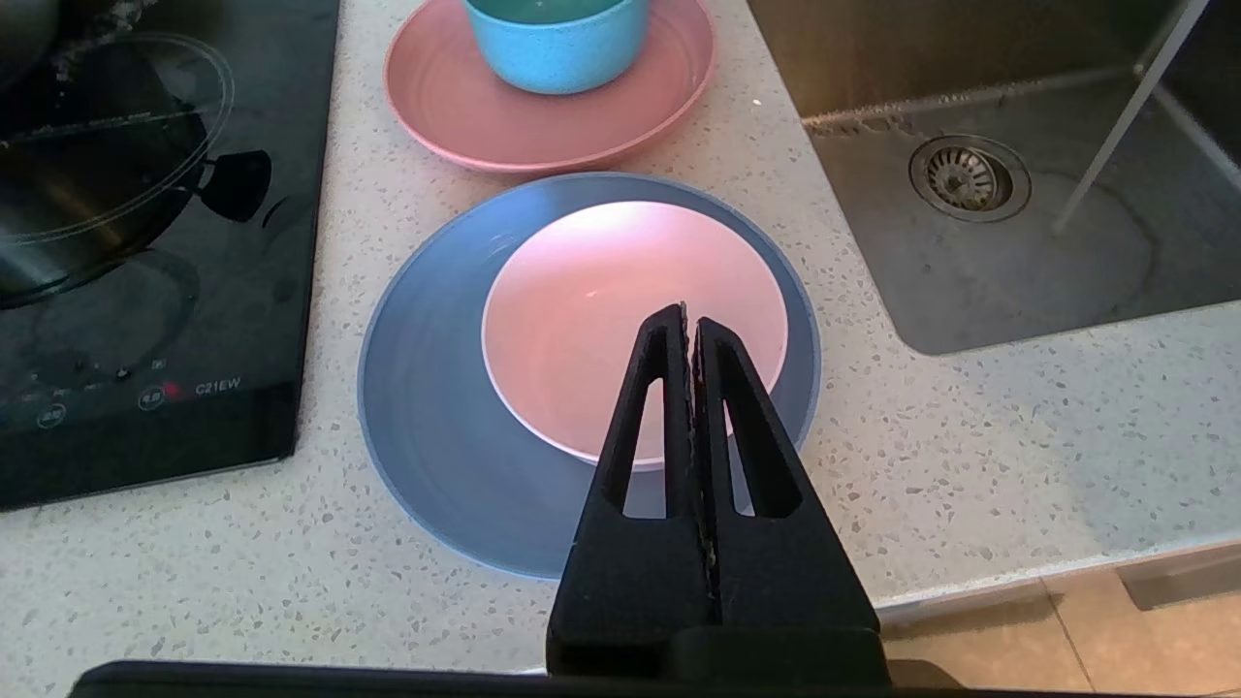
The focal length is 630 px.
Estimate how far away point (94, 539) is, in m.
0.267
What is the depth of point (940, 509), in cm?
25.6
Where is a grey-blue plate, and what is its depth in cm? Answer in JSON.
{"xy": [426, 428], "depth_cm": 27.0}
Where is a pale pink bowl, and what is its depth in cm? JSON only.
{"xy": [620, 320], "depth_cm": 28.9}
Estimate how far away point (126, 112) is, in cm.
38.8
